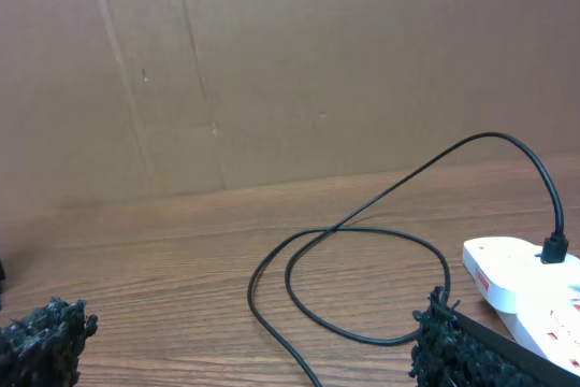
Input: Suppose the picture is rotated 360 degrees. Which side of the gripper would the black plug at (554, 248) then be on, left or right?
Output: right
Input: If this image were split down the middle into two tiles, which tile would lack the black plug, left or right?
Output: left
